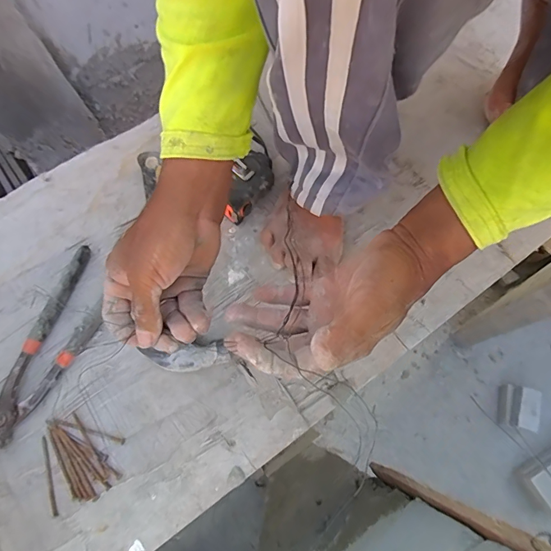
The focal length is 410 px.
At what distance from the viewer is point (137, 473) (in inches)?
15.67

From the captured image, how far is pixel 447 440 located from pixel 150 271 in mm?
2225

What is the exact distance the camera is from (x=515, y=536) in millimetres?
292

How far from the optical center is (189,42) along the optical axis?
0.923ft

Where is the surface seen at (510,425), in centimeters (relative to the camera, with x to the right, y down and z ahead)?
(118.7, 75.7, 211.2)

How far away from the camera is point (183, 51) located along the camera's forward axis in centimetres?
28.3

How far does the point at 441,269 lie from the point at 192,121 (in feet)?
0.649

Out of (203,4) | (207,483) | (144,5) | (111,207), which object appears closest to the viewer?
(203,4)

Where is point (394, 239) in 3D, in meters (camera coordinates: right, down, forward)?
(0.080, -0.024, 0.280)

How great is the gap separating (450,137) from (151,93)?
1.860 feet

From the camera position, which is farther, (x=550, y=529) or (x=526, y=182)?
(x=550, y=529)

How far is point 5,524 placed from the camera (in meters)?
0.379

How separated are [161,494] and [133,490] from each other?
0.090 feet

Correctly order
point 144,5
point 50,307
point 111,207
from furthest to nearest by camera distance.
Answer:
point 144,5, point 111,207, point 50,307

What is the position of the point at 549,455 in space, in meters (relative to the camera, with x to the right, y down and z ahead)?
(1.398, 0.923, 2.139)

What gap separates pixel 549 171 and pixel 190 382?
35.3 cm

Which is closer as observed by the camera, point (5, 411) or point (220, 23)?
point (220, 23)

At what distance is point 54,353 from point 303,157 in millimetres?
345

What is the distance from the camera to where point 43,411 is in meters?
0.419

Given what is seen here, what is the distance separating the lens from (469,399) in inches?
85.09

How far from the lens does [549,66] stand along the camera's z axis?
480 millimetres

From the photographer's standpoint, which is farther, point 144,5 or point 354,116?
point 144,5

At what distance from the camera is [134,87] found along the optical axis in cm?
78.0
